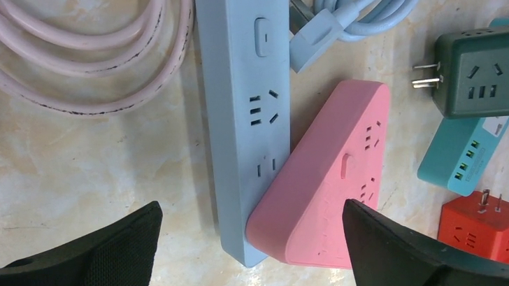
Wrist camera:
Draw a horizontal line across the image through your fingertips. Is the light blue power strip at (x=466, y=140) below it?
no
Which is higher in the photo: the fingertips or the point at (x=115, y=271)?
the fingertips
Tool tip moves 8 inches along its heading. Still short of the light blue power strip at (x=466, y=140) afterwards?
no
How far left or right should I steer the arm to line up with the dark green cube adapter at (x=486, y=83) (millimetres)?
right 160 millimetres
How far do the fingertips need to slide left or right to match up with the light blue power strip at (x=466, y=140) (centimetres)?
right 18.7 centimetres
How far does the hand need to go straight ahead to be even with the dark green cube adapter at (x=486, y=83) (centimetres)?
9.6 centimetres
